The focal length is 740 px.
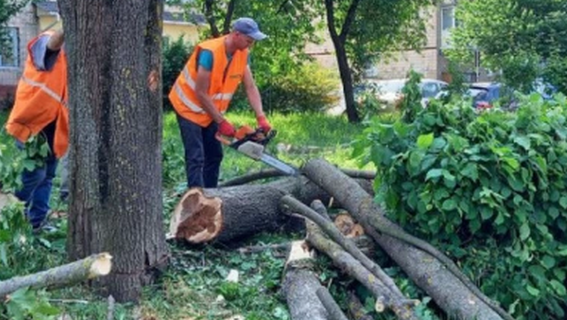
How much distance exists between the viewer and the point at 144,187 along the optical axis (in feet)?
13.9

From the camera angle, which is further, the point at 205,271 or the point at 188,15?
the point at 188,15

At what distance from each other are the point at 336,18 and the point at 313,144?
7.16 metres

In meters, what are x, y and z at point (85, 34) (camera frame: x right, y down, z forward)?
(-1.10, -0.70, 4.12)

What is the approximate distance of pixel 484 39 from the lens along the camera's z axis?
866 inches

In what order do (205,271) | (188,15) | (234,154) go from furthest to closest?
(188,15) → (234,154) → (205,271)

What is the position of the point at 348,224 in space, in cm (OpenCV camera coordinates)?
(45, 44, 512)

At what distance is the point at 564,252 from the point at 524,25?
17.6 metres

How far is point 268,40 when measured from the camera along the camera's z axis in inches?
630

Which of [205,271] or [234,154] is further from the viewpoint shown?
[234,154]

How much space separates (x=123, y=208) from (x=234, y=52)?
228 centimetres

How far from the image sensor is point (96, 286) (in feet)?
13.8

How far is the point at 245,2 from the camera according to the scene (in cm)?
1478

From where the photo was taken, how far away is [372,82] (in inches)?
860

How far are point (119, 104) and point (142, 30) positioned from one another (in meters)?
0.45

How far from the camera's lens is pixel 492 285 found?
4.18 meters

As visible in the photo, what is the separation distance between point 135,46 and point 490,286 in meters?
2.41

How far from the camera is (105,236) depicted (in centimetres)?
418

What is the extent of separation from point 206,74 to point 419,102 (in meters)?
1.82

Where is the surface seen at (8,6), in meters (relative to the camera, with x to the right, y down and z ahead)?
(-5.77, -3.22, 15.56)

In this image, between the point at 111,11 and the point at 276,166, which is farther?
the point at 276,166

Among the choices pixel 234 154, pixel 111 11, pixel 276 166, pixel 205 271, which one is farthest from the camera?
pixel 234 154

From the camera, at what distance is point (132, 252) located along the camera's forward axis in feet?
13.9
